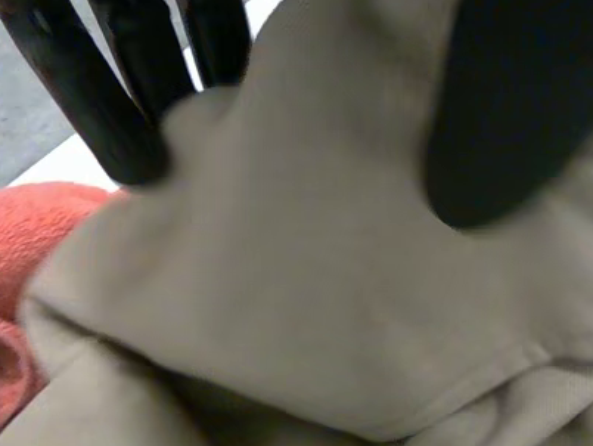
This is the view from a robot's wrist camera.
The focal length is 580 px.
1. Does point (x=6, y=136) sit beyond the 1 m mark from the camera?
Nope.
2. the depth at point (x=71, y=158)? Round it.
About 0.52 m.
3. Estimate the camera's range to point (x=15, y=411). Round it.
About 0.23 m.
